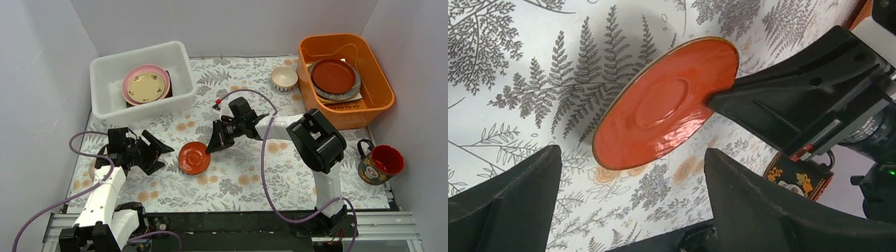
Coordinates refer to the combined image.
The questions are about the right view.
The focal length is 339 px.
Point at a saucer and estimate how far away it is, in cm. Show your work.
Pixel: (664, 104)
Edges: (603, 167), (728, 42)
Size in the image = √((728 - 603)² + (167 - 42)²) = 177 px
True size ≈ 11.7 cm
Depth = focal length · true size / size in the image = 339 · 11.7 / 177 = 22.4 cm
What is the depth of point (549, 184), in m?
0.131
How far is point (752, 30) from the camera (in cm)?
34.7
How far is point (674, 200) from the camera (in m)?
0.443
